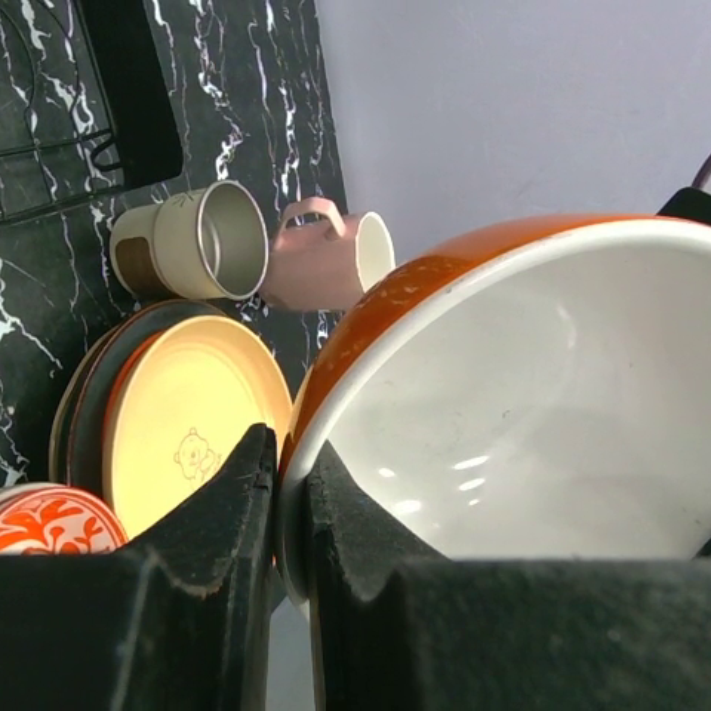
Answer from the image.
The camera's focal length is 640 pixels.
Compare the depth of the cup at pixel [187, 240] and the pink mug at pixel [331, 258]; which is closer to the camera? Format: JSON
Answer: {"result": "cup"}
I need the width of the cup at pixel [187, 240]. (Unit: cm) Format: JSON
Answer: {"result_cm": 6.6}
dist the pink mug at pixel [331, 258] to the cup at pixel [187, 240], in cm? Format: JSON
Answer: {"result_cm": 17.0}
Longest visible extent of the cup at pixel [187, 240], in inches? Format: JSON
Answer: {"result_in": 4.1}
